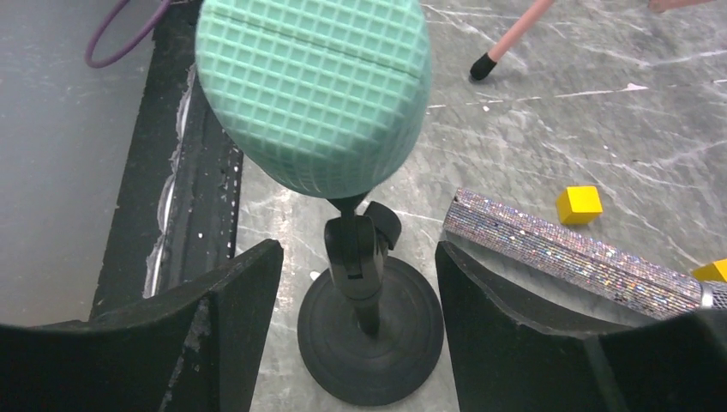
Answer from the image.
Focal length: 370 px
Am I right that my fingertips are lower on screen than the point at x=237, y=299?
No.
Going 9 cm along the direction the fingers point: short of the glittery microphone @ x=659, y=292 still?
No.
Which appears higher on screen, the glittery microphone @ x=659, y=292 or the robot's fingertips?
The robot's fingertips.
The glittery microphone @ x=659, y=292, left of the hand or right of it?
right
